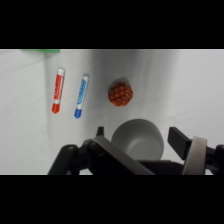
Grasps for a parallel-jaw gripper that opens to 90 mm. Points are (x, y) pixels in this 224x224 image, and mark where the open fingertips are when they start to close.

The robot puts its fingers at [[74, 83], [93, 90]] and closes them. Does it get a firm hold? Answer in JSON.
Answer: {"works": true}

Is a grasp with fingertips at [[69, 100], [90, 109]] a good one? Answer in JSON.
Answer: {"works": true}

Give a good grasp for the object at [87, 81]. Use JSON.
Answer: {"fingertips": [[75, 95], [88, 99]]}

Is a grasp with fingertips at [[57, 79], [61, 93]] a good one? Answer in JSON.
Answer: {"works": false, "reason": "too_narrow"}

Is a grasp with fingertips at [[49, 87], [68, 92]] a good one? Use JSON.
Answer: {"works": true}

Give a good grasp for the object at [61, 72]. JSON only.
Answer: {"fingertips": [[51, 90], [66, 93]]}

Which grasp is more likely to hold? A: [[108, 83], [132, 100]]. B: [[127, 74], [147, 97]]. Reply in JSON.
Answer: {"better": "A", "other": "misses"}

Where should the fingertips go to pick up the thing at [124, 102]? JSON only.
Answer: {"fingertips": [[111, 106], [129, 80]]}

